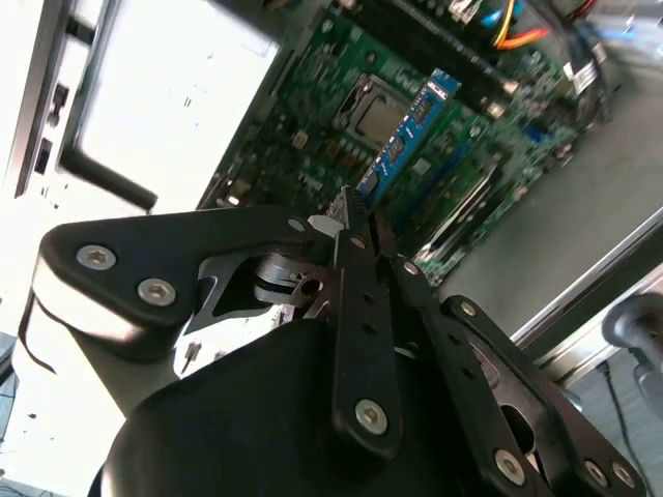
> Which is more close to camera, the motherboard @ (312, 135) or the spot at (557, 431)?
spot at (557, 431)
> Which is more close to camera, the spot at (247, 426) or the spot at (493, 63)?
spot at (247, 426)
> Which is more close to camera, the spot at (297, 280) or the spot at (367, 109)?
spot at (297, 280)
